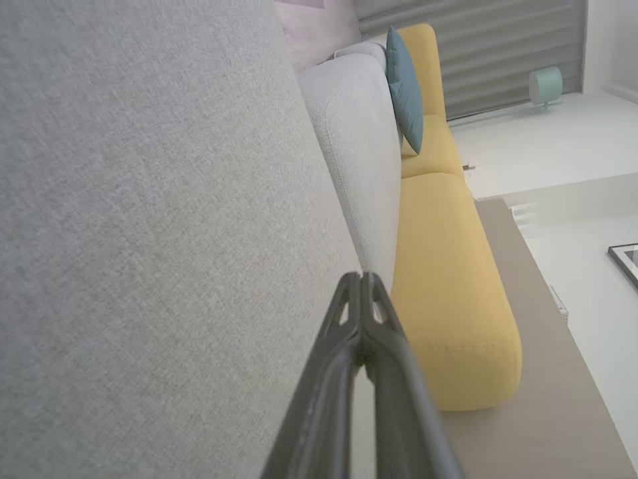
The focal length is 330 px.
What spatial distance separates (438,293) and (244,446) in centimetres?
80.8

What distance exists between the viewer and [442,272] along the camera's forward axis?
0.98 meters

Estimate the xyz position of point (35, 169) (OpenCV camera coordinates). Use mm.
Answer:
(-104, -25, 129)

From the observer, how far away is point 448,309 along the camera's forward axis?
33.40 inches

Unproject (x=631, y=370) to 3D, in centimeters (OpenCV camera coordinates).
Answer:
(116.2, 48.7, 102.5)

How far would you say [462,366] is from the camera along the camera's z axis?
2.529 ft

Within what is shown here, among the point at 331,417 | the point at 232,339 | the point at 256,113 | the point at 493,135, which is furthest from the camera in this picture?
the point at 493,135

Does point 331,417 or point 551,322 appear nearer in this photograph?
point 331,417

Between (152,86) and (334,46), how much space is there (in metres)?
2.31

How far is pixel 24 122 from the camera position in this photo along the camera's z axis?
12.8 centimetres

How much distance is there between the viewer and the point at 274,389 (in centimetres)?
23.3

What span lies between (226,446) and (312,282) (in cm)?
15.4

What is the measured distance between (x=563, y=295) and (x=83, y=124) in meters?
1.82

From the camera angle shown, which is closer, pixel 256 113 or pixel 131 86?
pixel 131 86

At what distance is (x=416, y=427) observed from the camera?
0.176 ft

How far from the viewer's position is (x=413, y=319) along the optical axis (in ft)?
2.80

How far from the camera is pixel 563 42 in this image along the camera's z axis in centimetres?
285.0

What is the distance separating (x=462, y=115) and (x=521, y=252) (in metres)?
2.55

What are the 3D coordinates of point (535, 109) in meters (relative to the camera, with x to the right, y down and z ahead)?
(2.126, -1.293, 2.985)

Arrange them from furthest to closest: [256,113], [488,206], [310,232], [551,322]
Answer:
1. [488,206]
2. [551,322]
3. [310,232]
4. [256,113]

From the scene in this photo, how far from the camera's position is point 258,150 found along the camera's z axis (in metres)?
0.27

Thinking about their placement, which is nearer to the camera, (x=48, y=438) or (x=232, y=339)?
(x=48, y=438)

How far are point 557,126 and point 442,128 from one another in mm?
1116
